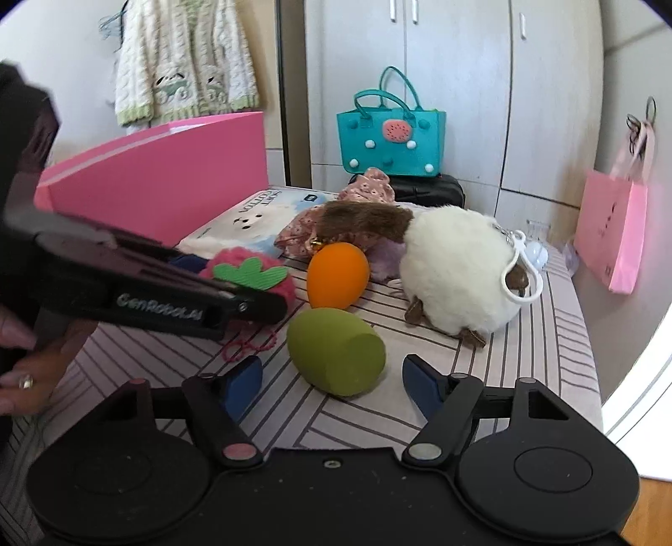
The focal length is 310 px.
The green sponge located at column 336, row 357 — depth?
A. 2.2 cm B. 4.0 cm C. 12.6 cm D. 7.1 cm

C

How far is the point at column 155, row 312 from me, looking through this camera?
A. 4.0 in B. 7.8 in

A

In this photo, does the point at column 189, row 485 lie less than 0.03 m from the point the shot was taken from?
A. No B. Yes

A

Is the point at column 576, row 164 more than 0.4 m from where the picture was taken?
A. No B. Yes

B

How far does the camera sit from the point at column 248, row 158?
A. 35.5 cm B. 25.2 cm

A

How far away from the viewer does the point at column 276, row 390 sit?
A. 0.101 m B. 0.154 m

B

